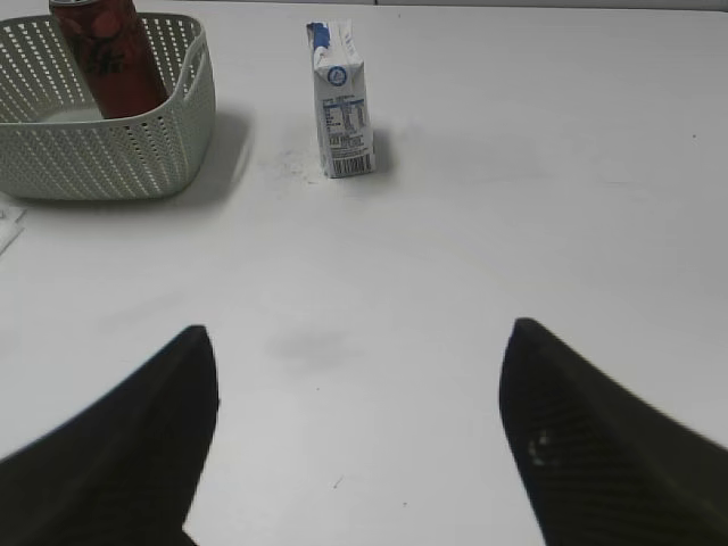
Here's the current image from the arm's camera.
What's the camera depth reading for the carton @ column 341, row 99? (in centimetres) Around 41.3 centimetres.
How far does the surface at column 383, row 35 lie from the point of view of this shot? (in centimetres) Around 61.0 centimetres.
In this photo, does the surface at column 353, row 257 lie less than 28 centimetres from the point the shot was taken from? Answer yes or no. No.
